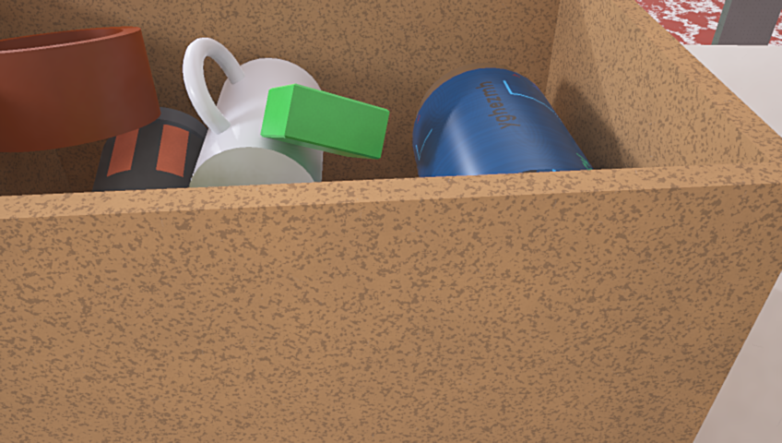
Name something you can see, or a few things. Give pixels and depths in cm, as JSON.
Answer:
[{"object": "block", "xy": [324, 122], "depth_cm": 29.1}]

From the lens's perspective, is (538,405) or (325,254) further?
(538,405)

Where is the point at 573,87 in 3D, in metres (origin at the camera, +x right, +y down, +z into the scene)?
(0.114, -0.084, 0.387)

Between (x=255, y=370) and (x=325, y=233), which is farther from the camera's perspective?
(x=255, y=370)

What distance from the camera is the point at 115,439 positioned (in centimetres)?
25.5

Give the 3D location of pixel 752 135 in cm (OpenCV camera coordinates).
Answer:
(12.5, -3.0, 21.5)

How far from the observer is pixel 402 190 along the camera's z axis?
0.192 meters

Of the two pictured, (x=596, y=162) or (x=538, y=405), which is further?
(x=596, y=162)

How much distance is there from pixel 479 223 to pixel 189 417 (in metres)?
0.145

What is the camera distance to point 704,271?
21.4cm

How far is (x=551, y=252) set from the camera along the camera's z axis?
0.205m

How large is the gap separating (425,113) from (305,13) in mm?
112

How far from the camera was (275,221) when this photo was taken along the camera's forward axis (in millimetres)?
190

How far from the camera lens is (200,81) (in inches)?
12.48

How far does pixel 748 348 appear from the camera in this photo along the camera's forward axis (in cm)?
35.8

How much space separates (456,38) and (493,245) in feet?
0.825

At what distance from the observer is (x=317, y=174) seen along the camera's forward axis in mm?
333

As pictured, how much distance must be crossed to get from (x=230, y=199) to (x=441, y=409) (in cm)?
12.8
